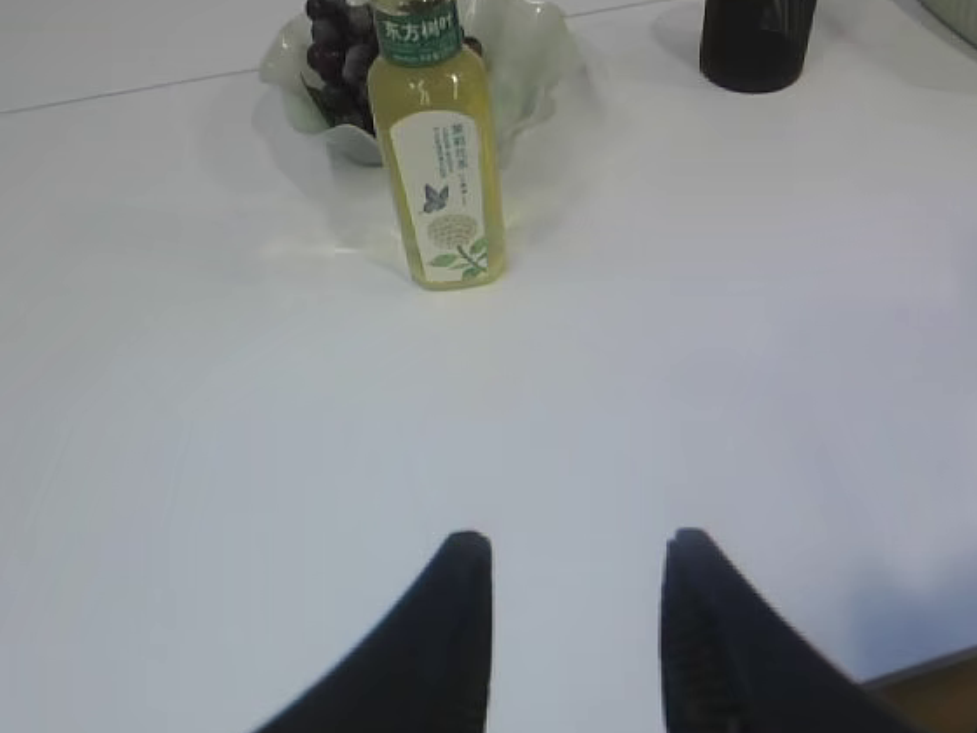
For the fingers to line up with the bottle @ (428, 82), the hand should shift 6.9 centimetres to the left.
To point right at the bottle @ (428, 82), the image-frame shift for the gripper is up.
Seen from the camera, the bottle @ (428, 82) lies at a depth of 42.4 centimetres.
